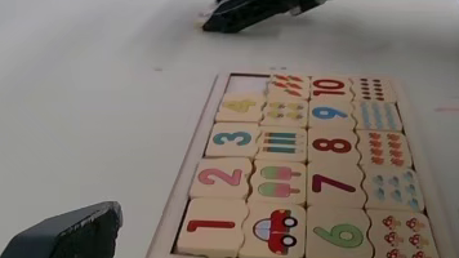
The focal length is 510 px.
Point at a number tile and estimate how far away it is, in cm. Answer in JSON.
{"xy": [338, 241], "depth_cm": 22.0}
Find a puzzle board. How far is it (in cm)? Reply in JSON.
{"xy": [306, 188], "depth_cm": 25.2}
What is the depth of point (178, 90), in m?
0.348
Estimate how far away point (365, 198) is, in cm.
24.5
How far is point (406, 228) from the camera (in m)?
0.228
